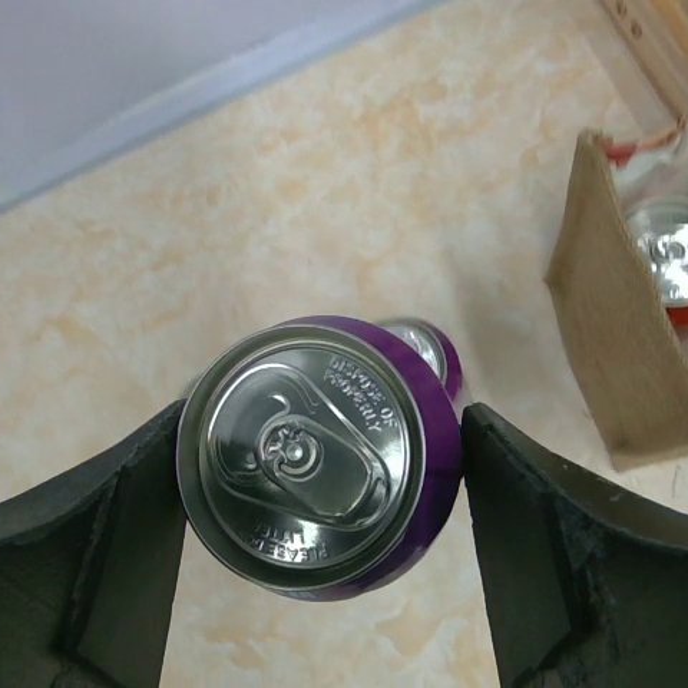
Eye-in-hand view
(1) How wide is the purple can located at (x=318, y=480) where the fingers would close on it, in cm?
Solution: 6.0
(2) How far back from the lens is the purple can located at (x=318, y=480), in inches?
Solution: 4.4
